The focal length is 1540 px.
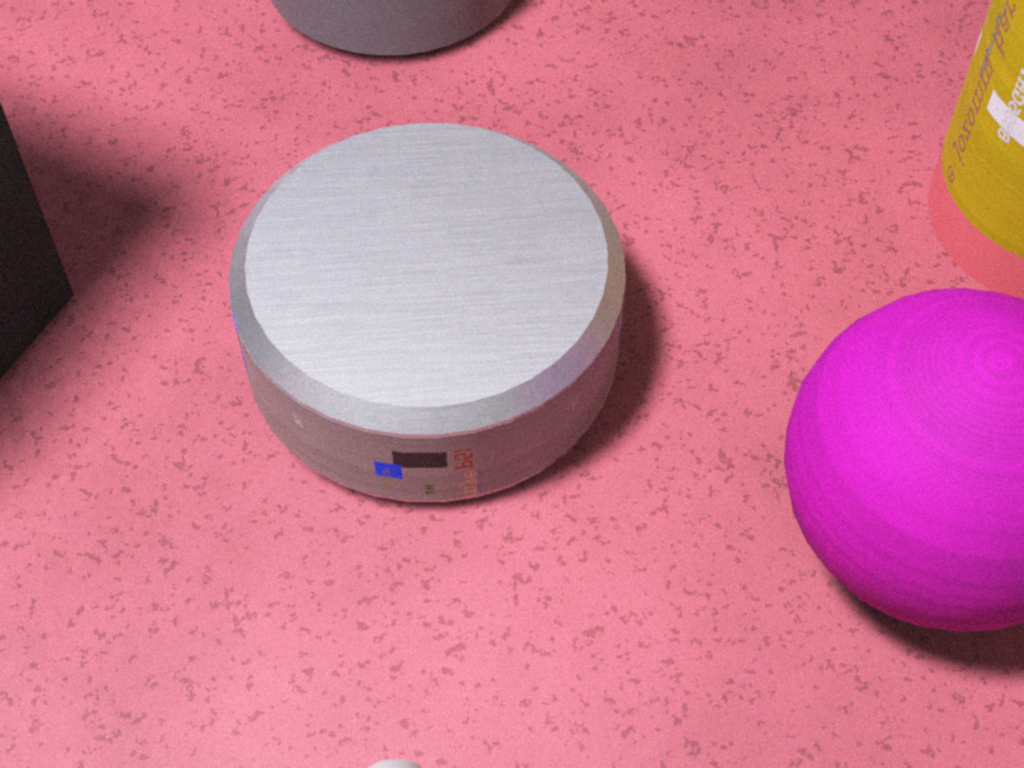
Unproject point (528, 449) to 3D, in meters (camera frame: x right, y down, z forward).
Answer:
(0.003, 0.014, 0.322)

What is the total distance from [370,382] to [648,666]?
80mm

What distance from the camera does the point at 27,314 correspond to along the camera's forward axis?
34.8 centimetres

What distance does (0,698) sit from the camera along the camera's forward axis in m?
0.307

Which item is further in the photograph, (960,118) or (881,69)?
(881,69)

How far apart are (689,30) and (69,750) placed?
0.243 metres

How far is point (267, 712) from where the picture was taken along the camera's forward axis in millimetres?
306

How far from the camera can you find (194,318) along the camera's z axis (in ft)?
1.183

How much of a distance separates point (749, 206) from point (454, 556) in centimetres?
12.1

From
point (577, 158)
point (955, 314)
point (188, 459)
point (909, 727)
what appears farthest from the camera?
point (577, 158)

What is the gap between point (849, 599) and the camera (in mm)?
320

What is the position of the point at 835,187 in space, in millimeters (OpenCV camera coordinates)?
(81, -49, 384)

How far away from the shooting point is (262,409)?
13.22 inches

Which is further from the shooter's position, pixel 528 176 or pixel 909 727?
pixel 528 176

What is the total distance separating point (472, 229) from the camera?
1.085ft

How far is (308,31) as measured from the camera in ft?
1.334

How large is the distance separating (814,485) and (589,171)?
12.8cm

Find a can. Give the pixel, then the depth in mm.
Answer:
[429, 310], 318 mm
